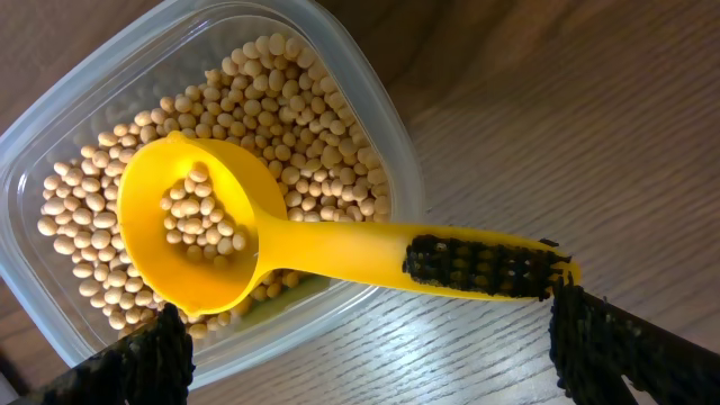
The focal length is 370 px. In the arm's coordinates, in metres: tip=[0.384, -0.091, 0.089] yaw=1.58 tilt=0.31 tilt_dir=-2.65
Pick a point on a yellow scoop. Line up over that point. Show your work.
Yellow scoop: at (349, 251)
Spot straight below the gripper: (369, 289)
Error right in the image ≈ -0.006 m
Error up in the image ≈ 0.014 m
Image right, in the arm's axes = (cos(yaw), sin(yaw)) = (cos(1.58), sin(1.58)) = (-0.009, 1.000)
Image up, in the arm's axes = (-sin(yaw), cos(yaw)) = (-1.000, -0.009)
Move = error right × image right + error up × image up = -0.006 × (-0.009, 1.000) + 0.014 × (-1.000, -0.009) = (-0.014, -0.006) m
New position = tip + move = (0.384, -0.091) + (-0.014, -0.006) = (0.370, -0.097) m
Distance to move = √((-0.014)² + (-0.006)²) = 0.015 m
Lined up to begin with (within 0.02 m)? 0.015 < 0.02, so yes
